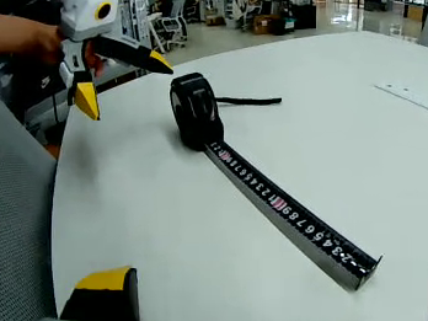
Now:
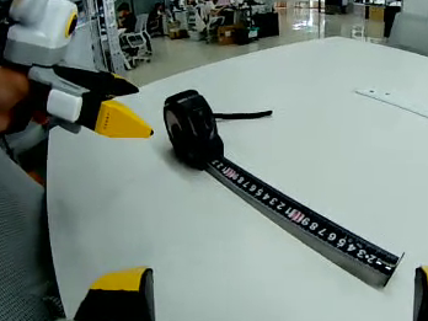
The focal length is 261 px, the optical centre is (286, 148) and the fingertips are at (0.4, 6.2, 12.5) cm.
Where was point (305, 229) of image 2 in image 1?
[285, 218]
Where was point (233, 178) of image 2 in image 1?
[226, 161]
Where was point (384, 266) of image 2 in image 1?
[358, 268]
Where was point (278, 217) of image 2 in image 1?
[262, 203]
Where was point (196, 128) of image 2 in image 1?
[195, 110]
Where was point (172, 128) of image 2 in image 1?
[176, 109]
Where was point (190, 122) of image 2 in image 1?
[190, 103]
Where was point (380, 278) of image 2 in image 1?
[352, 280]
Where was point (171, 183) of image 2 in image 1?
[171, 163]
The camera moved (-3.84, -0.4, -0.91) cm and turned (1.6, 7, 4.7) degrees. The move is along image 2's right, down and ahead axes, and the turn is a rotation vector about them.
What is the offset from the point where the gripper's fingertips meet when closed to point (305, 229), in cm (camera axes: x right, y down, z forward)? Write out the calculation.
In image 1: (285, 218)
Lens distortion: small
Without the rotation = (285, 218) rotated by (-1.6, -7, -4.7) degrees = (259, 228)
Parallax in x = 259 - 305 = -46 px
Pixels from centre = 259 - 286 = -27 px
Depth = (focal length × move right - pixels from centre × move ahead) / parallax = (261 × (-3.84) - (-27) × (-0.91)) / (-46) = (-1002.24 - 24.57) / (-46) = -1026.81 / (-46) = 22.3 cm
Right of the camera ≈ 1.7 cm
Down from the camera ≈ 7.2 cm
Offset = (right, down, depth) - fingertips = (1.7, 7.2, 22.3) - (0.4, 6.2, 12.5) = (1.3, 1.0, 9.8) cm
Between the fingers? no
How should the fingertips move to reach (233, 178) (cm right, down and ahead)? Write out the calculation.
In image 1: (226, 161)
Lens distortion: small
Without the rotation = (226, 161) rotated by (-1.6, -7, -4.7) degrees = (193, 175)
Parallax in x = 193 - 233 = -40 px
Pixels from centre = 193 - 286 = -93 px
Depth = (focal length × move right - pixels from centre × move ahead) / parallax = (261 × (-3.84) - (-93) × (-0.91)) / (-40) = (-1002.24 - 84.63) / (-40) = -1086.87 / (-40) = 27.2 cm
Right of the camera ≈ -5.6 cm
Down from the camera ≈ 3.2 cm
Offset = (right, down, depth) - fingertips = (-5.6, 3.2, 27.2) - (0.4, 6.2, 12.5) = (-6.0, -3.0, 14.7) cm
Between the fingers? no
